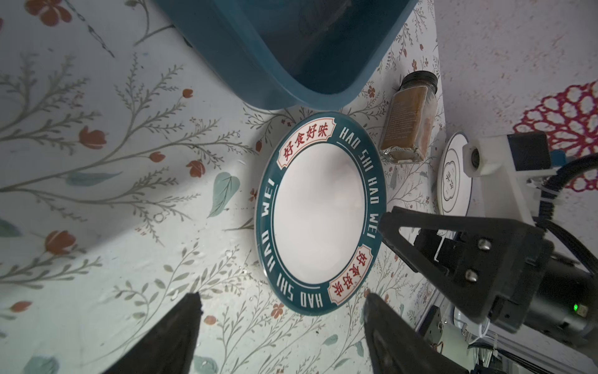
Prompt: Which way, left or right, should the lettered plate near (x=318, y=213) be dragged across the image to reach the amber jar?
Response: right

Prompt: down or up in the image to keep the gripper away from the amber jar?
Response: down

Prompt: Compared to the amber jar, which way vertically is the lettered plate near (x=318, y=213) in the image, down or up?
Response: down

